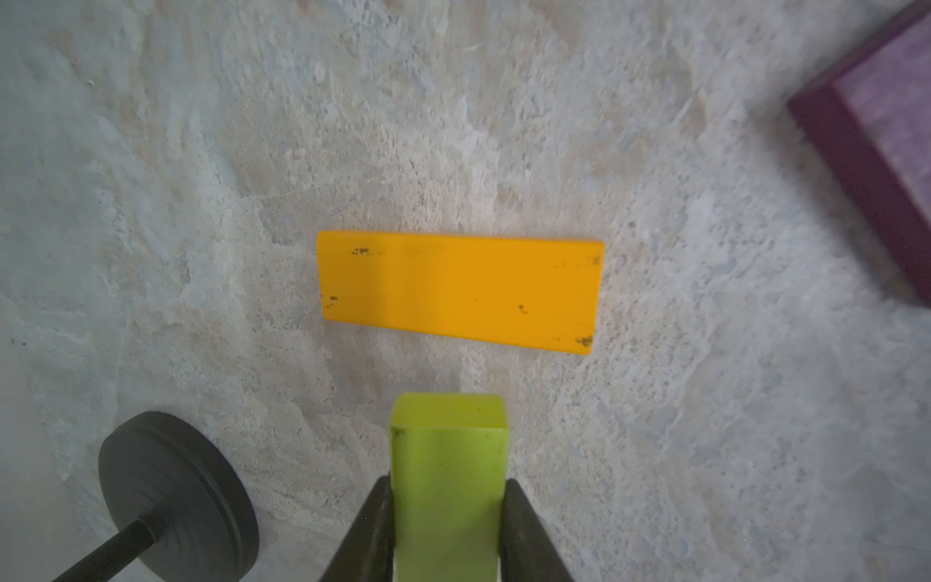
How wide should I open the fingers to get around the orange-yellow block at (489, 289)? Use centimeters. Answer in a sentence.
Answer: For the orange-yellow block at (489, 289), the width is 3 cm.
Length of the orange-yellow block at (489, 289) (longest side)? Use centimeters. Answer in a sentence.
Answer: The overall length of the orange-yellow block at (489, 289) works out to 9 cm.
Of the orange-yellow block at (489, 289) and the lime green block at (451, 433), which lies nearer to the camera? Answer in a sentence.
Answer: Of the orange-yellow block at (489, 289) and the lime green block at (451, 433), the shallower in depth is the lime green block.
